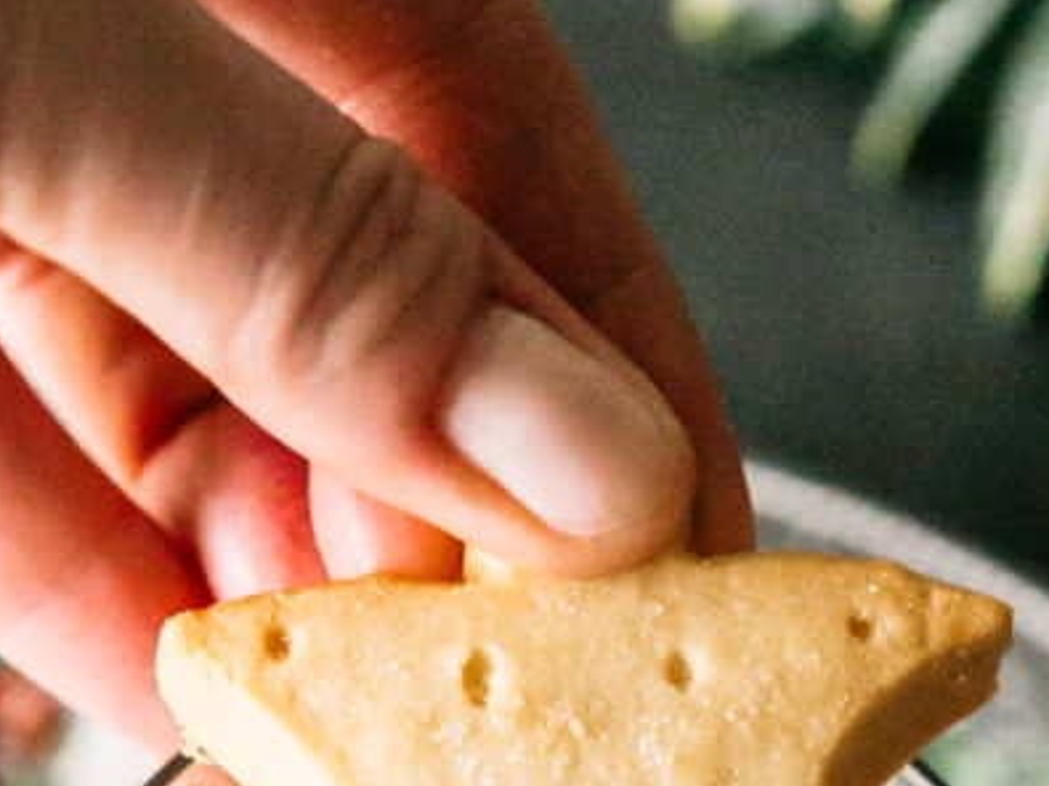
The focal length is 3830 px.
What depth does the camera see the golden baked cookie at (centimeters)? Number only. 25.8
The surface at (341,683) from the golden baked cookie at (585,691), distance (centimeters)? Number only. 1.6
what is distance of the surface at (341,683) to the camera
(Unit: centimeters) Number only. 25.5
